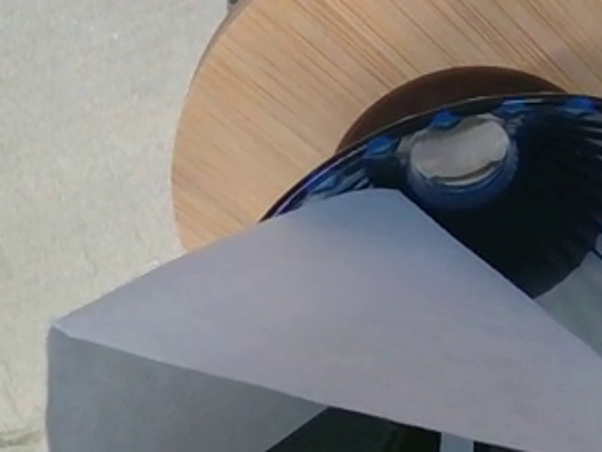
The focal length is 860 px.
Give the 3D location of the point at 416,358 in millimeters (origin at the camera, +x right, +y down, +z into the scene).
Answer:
(13, 15, 97)

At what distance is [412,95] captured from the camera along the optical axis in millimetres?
166

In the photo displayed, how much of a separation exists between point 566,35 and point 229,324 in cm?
9.1

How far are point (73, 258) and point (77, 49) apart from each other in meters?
0.078

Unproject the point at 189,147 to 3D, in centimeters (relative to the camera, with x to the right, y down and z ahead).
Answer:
(-2.0, -1.5, 17.4)

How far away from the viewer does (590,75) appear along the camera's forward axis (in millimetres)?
161

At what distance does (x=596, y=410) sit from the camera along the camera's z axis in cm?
8.6

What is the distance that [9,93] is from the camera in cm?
28.9

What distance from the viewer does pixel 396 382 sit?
93 millimetres

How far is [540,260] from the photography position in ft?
0.617

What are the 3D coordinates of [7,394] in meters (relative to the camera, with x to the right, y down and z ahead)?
(-0.104, 0.062, 0.360)

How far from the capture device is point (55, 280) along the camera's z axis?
1.077 feet

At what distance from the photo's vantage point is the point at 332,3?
0.510 feet

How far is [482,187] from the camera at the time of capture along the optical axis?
198 millimetres
